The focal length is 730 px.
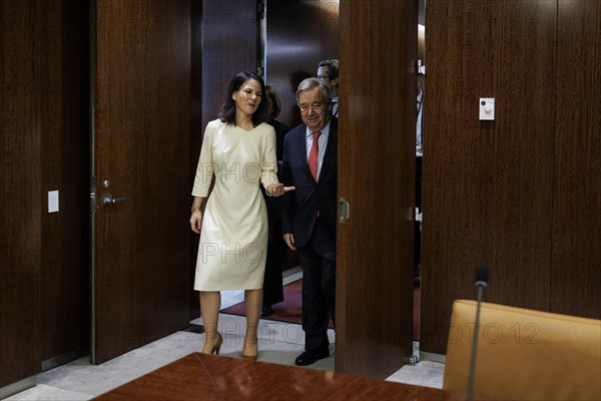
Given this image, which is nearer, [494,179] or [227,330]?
[494,179]

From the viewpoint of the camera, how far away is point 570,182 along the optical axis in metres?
3.62

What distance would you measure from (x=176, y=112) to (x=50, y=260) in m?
1.23

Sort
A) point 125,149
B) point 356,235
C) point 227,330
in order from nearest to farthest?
1. point 356,235
2. point 125,149
3. point 227,330

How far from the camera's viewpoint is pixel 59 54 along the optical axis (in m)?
3.78

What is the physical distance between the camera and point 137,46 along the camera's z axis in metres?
4.09

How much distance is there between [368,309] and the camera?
11.5ft

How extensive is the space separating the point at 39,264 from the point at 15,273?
17 centimetres

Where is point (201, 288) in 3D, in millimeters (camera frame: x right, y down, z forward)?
(-532, 472, 3920)

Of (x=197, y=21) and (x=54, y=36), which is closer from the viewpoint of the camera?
(x=54, y=36)

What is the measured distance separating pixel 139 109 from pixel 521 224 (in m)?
2.18

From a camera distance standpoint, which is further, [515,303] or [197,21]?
[197,21]

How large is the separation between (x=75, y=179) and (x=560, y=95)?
257 cm

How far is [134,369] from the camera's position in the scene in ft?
12.7

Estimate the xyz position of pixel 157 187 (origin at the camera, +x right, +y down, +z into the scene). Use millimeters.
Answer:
(-852, -75, 4344)

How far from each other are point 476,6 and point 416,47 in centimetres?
37

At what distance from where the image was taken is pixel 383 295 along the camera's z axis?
3.67 m

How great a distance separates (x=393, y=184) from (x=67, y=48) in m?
1.85

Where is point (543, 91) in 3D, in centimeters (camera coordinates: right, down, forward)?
(123, -55, 367)

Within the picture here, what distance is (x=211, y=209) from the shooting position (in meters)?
3.96

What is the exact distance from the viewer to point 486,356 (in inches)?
68.7

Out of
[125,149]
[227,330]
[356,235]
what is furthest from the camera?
[227,330]

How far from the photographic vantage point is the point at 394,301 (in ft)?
12.5
